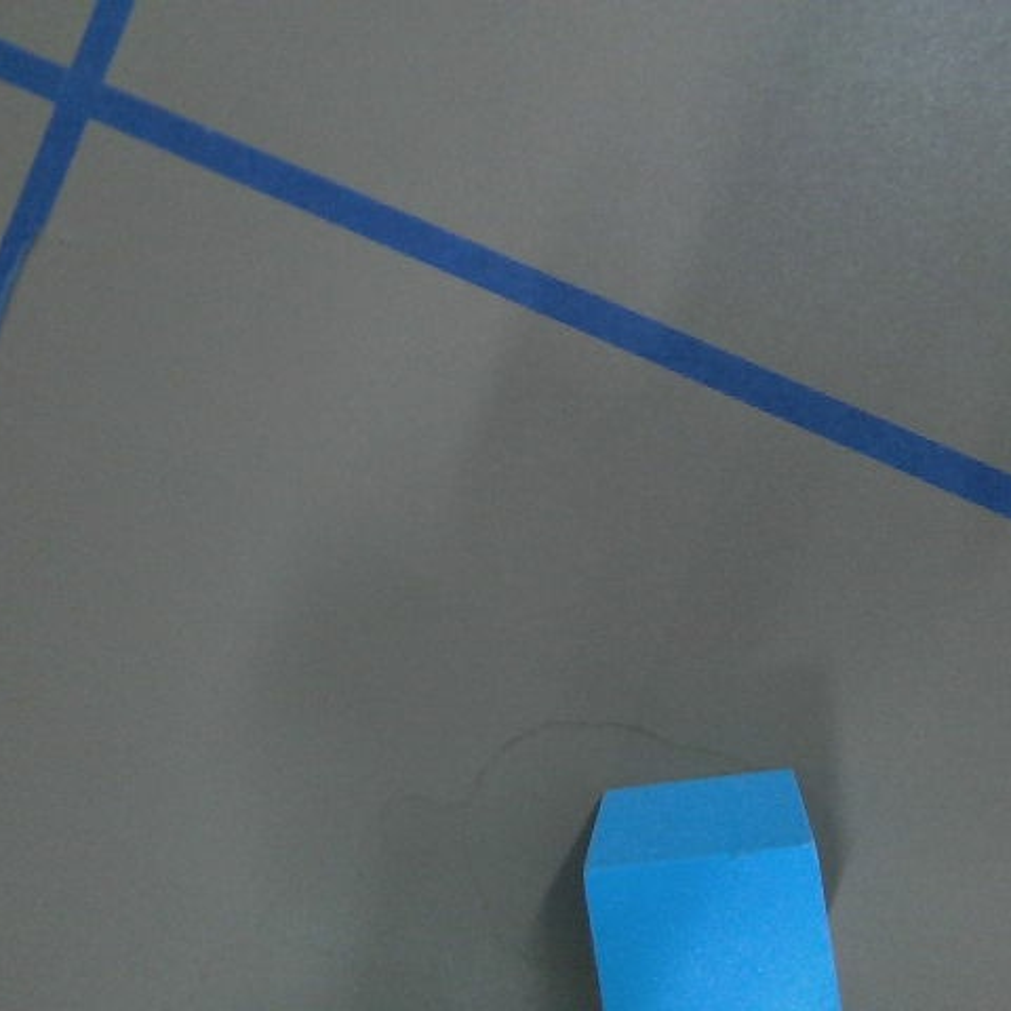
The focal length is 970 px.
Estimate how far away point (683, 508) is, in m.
0.25
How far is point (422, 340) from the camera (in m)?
0.25
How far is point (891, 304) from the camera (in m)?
0.24
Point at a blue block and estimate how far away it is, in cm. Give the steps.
Location: (702, 879)
Edges: (591, 916), (821, 888)
Span in the image = √((821 − 591)² + (916 − 888)²) = 232 px
Real span ≈ 4.8 cm
Depth = focal length × real span / span in the image = 970 × 4.8 / 232 = 20.1 cm
